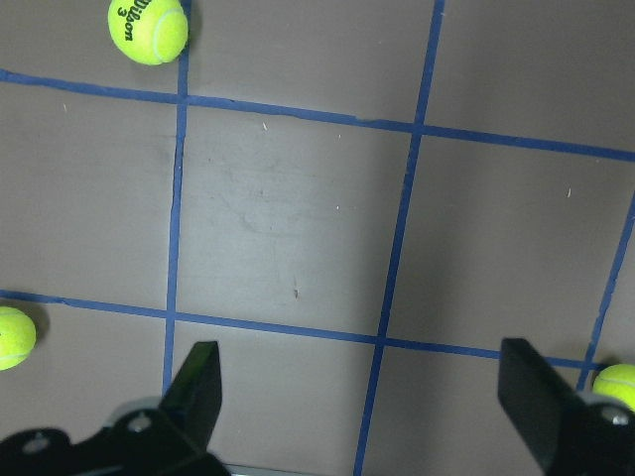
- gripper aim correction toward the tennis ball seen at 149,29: 165 millimetres to the left and 161 millimetres up.
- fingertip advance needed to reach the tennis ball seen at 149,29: 263 millimetres.
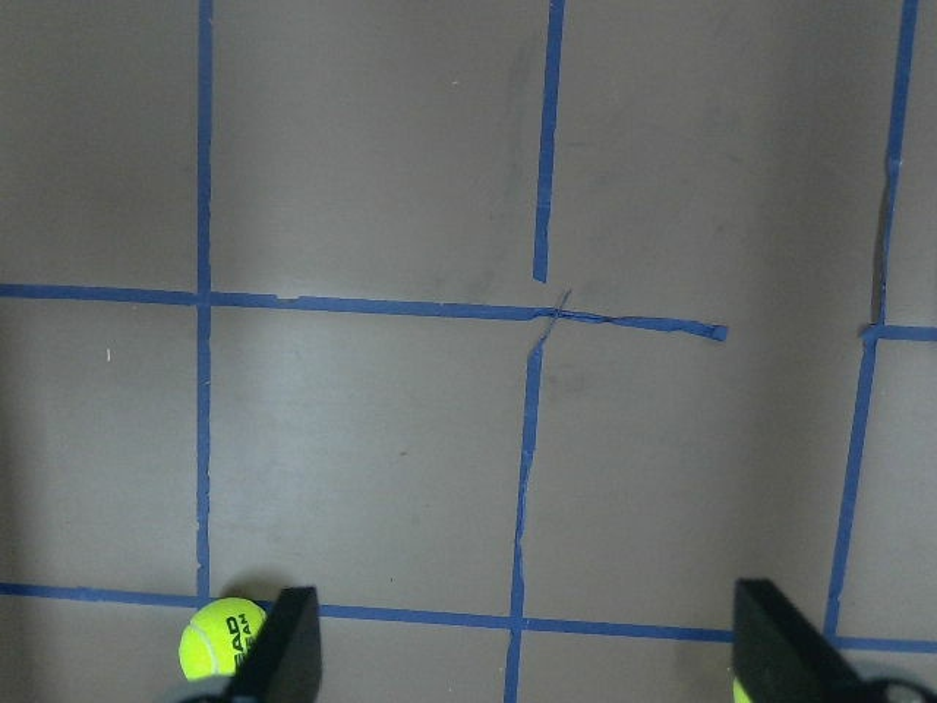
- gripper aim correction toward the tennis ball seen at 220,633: 189 millimetres to the left and 168 millimetres down.
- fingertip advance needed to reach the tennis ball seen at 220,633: 293 millimetres.
